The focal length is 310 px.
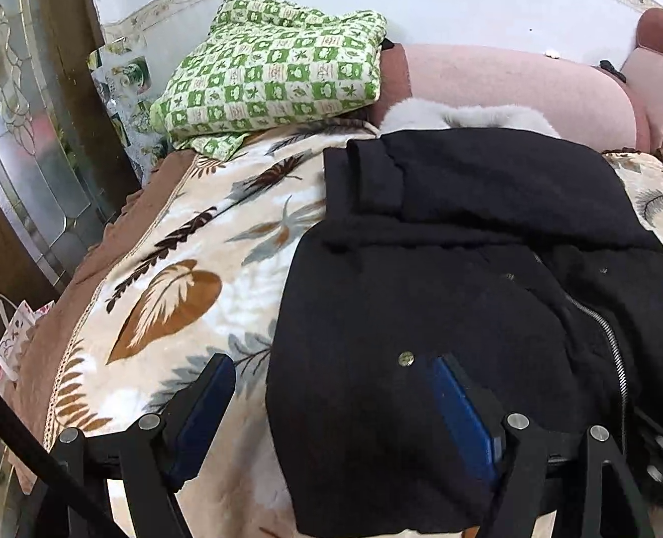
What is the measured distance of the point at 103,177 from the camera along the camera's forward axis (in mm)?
803

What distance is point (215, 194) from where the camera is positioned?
530mm

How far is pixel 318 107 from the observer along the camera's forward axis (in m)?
0.547

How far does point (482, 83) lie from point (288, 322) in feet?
2.096

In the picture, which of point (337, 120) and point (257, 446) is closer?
point (257, 446)

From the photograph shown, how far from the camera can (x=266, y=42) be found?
513 millimetres

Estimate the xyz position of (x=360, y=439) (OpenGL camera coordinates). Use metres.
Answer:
(0.017, -0.100, -0.162)

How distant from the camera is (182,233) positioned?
43.8 cm

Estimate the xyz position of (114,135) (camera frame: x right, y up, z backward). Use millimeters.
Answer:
(-734, 456, -786)

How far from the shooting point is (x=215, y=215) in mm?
469

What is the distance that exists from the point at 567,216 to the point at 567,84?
532 millimetres

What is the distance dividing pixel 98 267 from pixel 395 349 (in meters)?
0.482

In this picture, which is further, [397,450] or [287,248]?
[287,248]

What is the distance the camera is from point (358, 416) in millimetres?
173

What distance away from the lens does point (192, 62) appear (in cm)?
58.1

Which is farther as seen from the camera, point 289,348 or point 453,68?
point 453,68

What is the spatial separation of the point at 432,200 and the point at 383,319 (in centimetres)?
14.0

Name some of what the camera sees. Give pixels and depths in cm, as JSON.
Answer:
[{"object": "leaf blanket", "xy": [176, 292], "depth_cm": 31.6}]
